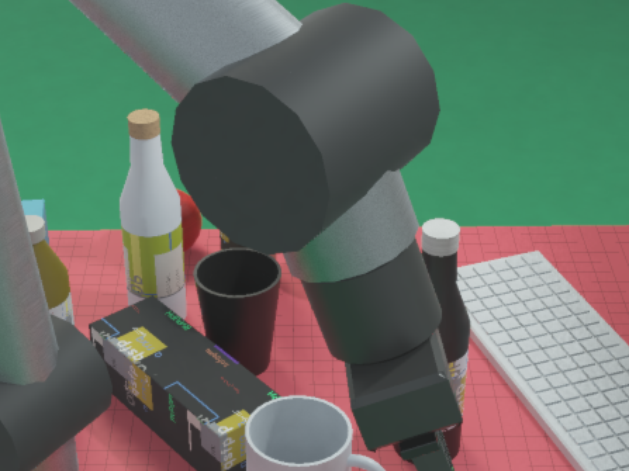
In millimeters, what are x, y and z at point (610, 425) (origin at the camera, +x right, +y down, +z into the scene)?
(263, 170, 1209)

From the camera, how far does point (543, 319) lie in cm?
134.2

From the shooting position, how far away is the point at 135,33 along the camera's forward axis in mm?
659

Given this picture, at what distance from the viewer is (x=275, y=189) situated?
2.050ft

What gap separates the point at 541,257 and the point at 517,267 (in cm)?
3.5

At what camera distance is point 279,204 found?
2.060 ft

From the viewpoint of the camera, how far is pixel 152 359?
1.201 meters

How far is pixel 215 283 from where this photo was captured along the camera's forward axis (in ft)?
4.231

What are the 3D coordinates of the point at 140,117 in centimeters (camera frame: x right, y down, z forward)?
(-16.5, -11.2, 124.7)

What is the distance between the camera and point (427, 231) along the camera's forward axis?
108.1 cm

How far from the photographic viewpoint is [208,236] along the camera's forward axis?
4.917 feet

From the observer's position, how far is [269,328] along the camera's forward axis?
1263 mm

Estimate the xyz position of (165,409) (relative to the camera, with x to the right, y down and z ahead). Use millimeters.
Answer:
(-133, 156, 1179)
